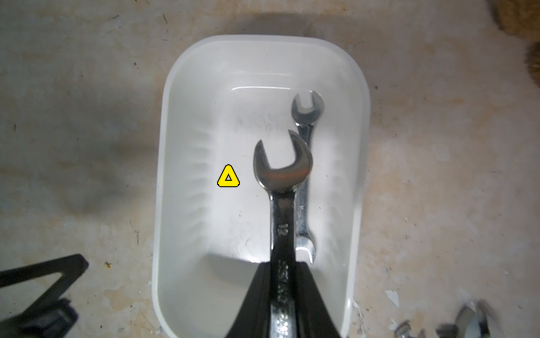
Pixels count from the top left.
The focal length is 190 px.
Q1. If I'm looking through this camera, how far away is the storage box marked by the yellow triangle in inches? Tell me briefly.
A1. Its depth is about 8.5 inches.

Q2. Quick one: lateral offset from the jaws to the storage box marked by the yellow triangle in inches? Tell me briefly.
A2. Roughly 2.0 inches left for the storage box marked by the yellow triangle.

